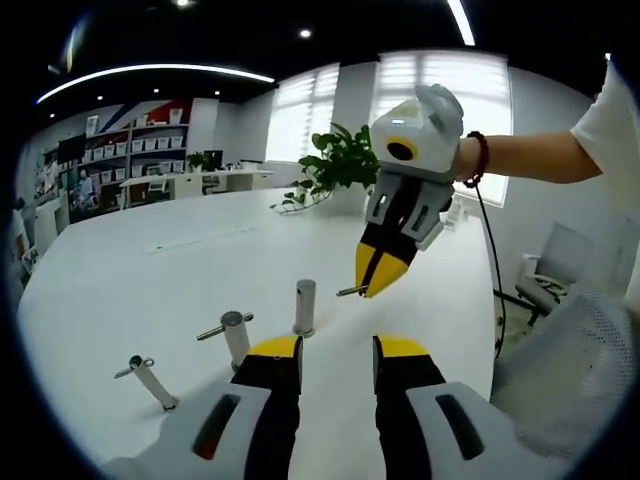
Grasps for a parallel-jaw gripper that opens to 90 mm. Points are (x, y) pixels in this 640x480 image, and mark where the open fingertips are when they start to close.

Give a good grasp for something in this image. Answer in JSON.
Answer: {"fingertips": [[277, 304], [331, 309]]}

